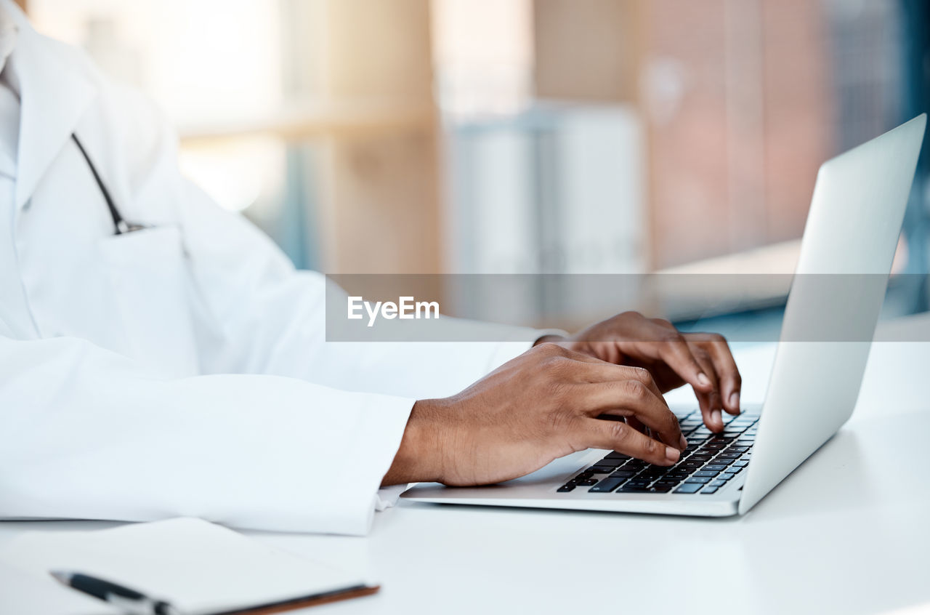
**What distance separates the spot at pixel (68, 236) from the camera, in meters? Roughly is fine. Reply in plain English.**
The depth of the spot at pixel (68, 236) is 1.24 meters.

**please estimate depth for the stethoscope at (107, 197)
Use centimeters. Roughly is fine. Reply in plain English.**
The camera sees the stethoscope at (107, 197) at a depth of 131 centimeters.

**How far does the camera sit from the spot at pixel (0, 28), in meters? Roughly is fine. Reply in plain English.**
The distance between the lens and the spot at pixel (0, 28) is 1.28 meters.

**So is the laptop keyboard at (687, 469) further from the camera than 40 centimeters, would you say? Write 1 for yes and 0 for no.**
1

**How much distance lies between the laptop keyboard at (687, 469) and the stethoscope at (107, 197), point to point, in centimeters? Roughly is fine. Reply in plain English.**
The direct distance between the laptop keyboard at (687, 469) and the stethoscope at (107, 197) works out to 61 centimeters.

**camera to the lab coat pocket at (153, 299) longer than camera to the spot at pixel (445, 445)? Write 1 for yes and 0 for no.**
1

